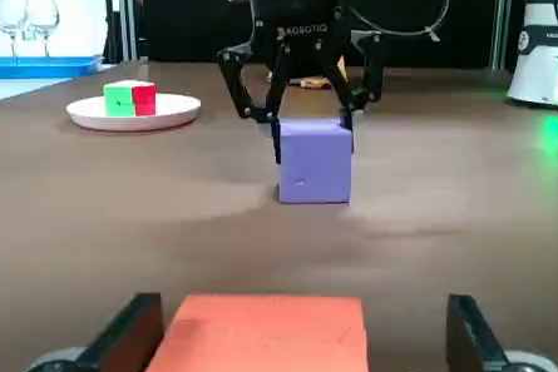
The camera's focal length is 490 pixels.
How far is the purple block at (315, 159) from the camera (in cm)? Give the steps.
True span ≈ 7.0 cm
Endpoints: (315, 119), (315, 202)
Apparent span = 202 - 119 = 83 px
Depth = focal length × true span / apparent span = 490 × 7.0 / 83 = 41.3 cm
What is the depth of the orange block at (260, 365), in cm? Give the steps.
True span ≈ 6.1 cm
Endpoints: (149, 365), (369, 365)
Apparent span = 369 - 149 = 220 px
Depth = focal length × true span / apparent span = 490 × 6.1 / 220 = 13.6 cm
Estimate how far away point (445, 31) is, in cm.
155.7
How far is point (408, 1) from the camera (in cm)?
152.4
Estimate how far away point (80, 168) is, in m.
0.486
